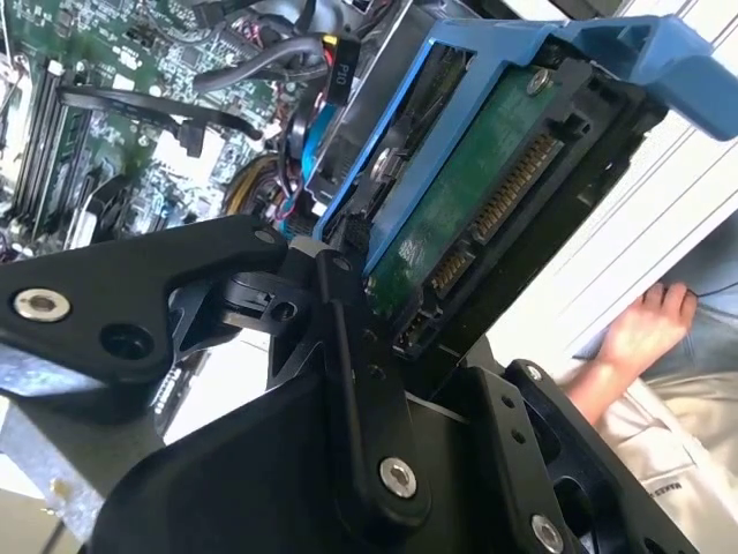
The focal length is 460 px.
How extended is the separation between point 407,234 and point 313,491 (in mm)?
70

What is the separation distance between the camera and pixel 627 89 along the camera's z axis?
78mm

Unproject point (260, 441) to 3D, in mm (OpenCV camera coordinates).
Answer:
(-16, 24, 67)

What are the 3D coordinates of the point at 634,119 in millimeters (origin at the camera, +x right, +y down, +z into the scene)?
(47, -27, 79)

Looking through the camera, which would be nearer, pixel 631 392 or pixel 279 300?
pixel 279 300

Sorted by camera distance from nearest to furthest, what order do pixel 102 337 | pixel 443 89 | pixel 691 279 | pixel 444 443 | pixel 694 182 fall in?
1. pixel 102 337
2. pixel 444 443
3. pixel 443 89
4. pixel 694 182
5. pixel 691 279

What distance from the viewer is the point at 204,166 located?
14.64 inches

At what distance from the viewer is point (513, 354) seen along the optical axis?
20.10 inches

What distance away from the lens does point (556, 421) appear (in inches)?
4.11

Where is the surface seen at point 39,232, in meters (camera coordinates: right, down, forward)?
(-0.277, -0.037, 0.383)

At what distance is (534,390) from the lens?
0.362ft

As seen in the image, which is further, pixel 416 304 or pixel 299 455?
pixel 416 304

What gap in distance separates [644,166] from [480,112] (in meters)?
0.364

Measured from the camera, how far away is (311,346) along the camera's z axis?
0.315 feet

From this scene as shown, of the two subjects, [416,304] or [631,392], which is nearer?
[416,304]

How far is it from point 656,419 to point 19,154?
79.0cm

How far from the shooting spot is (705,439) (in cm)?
64.3

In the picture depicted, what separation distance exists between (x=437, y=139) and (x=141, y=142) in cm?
32.1

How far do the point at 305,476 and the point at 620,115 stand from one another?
0.080m

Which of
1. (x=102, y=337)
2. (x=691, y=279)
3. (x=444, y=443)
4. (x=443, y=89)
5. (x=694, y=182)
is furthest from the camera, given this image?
(x=691, y=279)

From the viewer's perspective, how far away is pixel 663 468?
60.9cm

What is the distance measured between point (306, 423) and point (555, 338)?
1.578 ft

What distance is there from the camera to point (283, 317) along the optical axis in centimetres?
10.7
